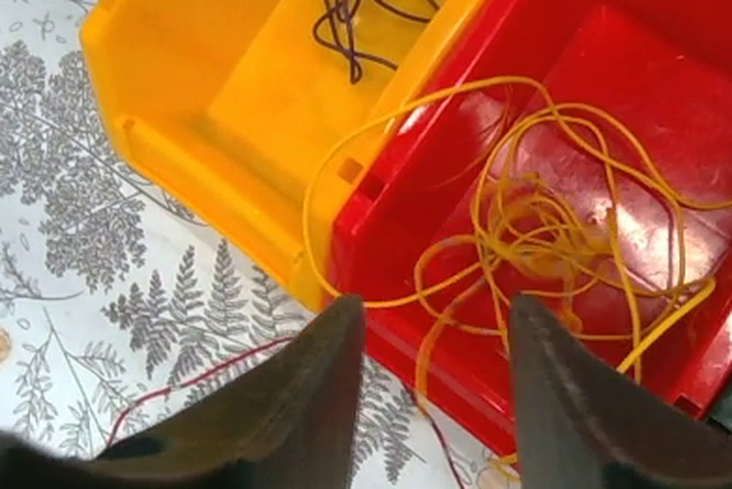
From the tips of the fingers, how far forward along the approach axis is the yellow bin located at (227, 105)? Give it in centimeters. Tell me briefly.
16.8 centimeters along the approach axis.
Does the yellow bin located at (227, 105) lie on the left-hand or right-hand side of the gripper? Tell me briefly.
Should be left.
